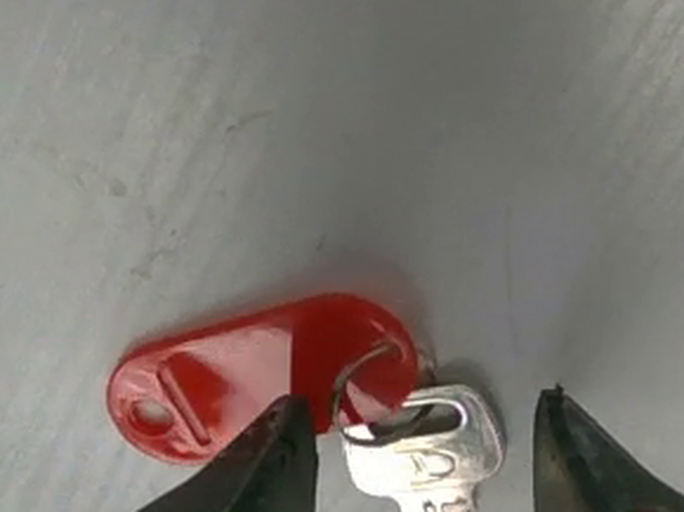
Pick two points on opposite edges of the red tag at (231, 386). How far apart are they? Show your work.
True size ≈ 4.8 cm
Opposite edges: (113, 417), (412, 340)
Size in pixels = √((412 - 113)² + (417 - 340)²) = 309 px
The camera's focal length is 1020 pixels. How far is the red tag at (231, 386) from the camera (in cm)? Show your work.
Distance = focal length · true size / size in pixels = 1020 · 4.8 / 309 = 15.8 cm
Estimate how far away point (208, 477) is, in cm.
10.7
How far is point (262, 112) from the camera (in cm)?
13.2
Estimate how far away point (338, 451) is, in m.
0.16
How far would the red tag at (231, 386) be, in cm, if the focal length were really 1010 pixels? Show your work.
Distance = focal length · true size / size in pixels = 1010 · 4.8 / 309 = 15.7 cm
